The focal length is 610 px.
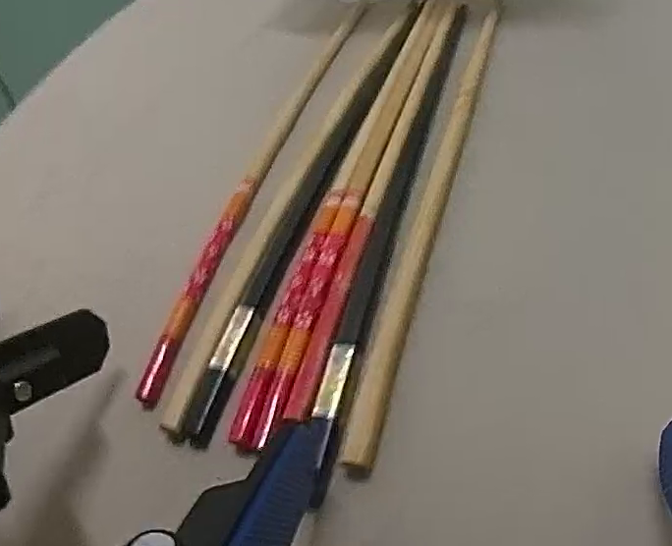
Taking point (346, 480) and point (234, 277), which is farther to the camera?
point (234, 277)

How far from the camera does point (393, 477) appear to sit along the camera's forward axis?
0.13m

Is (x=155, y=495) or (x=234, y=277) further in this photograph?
(x=234, y=277)

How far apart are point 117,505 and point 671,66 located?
247 millimetres

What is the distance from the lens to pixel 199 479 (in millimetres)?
146

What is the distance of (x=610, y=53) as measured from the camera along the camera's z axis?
219 millimetres

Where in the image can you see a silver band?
[334,372]

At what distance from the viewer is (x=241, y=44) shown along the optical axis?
316 millimetres

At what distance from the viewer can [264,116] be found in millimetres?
252

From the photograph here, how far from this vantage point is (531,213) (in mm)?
172

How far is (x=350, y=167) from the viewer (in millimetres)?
204

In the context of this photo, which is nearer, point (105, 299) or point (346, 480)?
point (346, 480)

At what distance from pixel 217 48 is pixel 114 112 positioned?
67 millimetres

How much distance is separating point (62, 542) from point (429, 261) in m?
0.13

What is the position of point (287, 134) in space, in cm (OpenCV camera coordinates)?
(-2.1, -5.5, 23.7)

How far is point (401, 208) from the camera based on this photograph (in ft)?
0.61

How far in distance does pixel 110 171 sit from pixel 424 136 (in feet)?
0.48

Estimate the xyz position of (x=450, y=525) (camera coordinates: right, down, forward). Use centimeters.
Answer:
(2.2, 5.4, 11.9)
